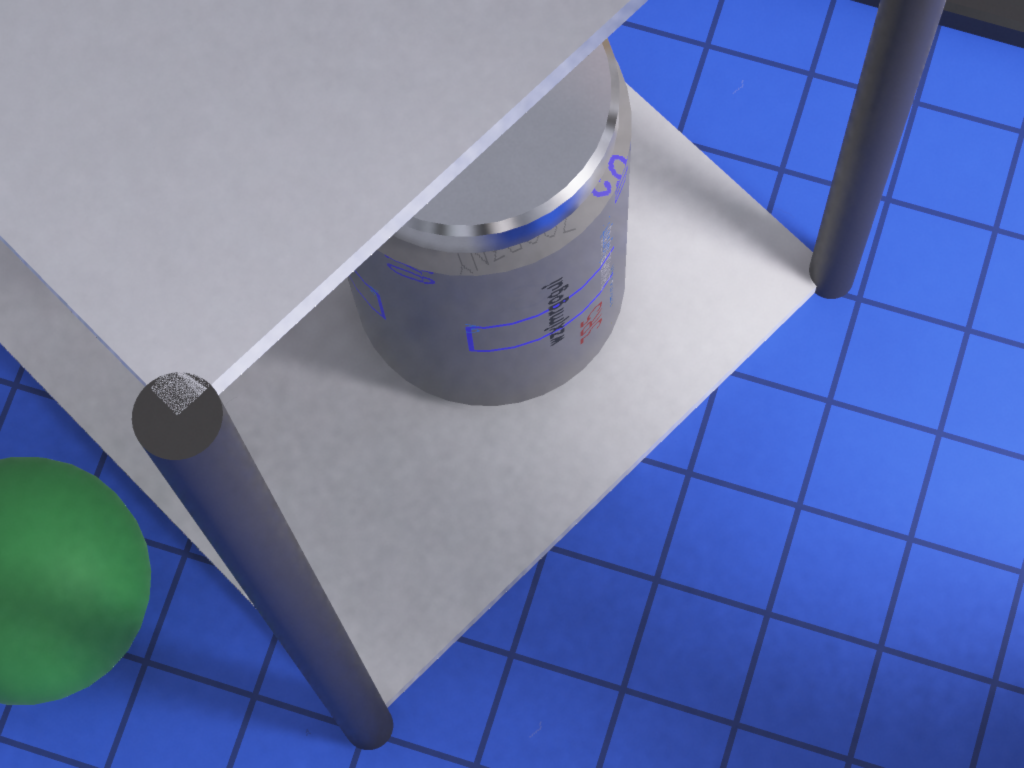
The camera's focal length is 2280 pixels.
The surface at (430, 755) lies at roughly 24.8 inches from the camera.
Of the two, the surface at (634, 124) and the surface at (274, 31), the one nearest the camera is the surface at (274, 31).
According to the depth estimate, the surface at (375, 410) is 25.8 inches from the camera.
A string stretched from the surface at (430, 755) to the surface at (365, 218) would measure 12.2 inches.
